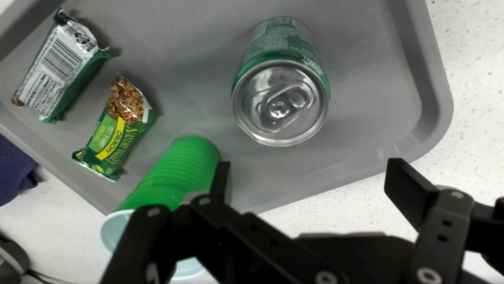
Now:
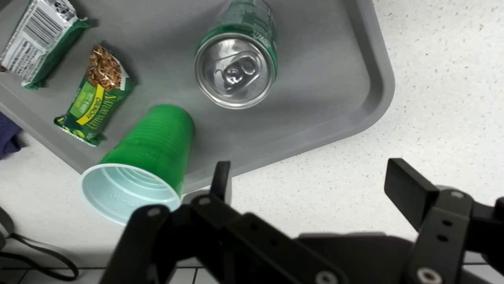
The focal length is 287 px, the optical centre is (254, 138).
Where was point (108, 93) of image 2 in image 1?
[129, 126]
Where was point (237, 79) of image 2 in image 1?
[283, 113]
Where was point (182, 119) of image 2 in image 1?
[208, 151]
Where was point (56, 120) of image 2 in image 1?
[75, 154]
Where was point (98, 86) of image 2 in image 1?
[119, 118]
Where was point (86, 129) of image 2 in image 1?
[106, 164]
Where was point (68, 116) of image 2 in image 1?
[87, 150]
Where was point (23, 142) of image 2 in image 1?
[39, 176]
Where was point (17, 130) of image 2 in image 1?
[34, 166]
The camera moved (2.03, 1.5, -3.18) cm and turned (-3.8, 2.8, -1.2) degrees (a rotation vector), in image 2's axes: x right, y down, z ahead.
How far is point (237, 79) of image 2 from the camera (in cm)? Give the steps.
In image 1: (283, 113)
Lens distortion: small
Corrected for the turn = (283, 113) rotated by (3.8, -2.8, 1.2) degrees = (270, 94)
Disparity in x = 270 - 237 = 33 px
Pixels from centre = 270 - 254 = 16 px
Depth = (focal length * move right - pixels from centre * move ahead) / disparity = (287 * 2.03 - 16 * (-3.18)) / 33 = (582.61 - (-50.88)) / 33 = 633.49 / 33 = 19.2 cm
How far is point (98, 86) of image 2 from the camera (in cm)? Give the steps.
In image 1: (119, 118)
Lens distortion: small
Corrected for the turn = (119, 118) rotated by (3.8, -2.8, 1.2) degrees = (101, 95)
Disparity in y = 95 - 86 = 9 px, too small to triangulate
Estimated depth ~ 30.0 cm
